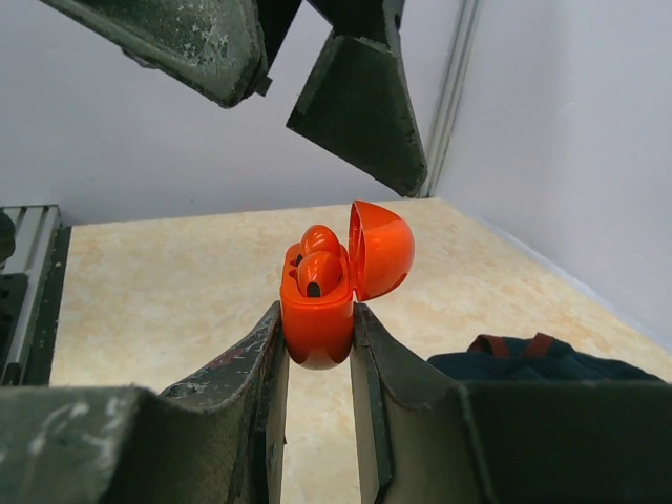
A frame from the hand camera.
Along the camera's viewing axis, point column 309, row 464 is 34 cm out.
The depth of point column 476, row 34 is 79 cm.
In this image, the depth of point column 311, row 486 is roughly 33 cm.
In this photo, of point column 435, row 111 and point column 644, row 261, the one closer to the camera is point column 644, row 261.
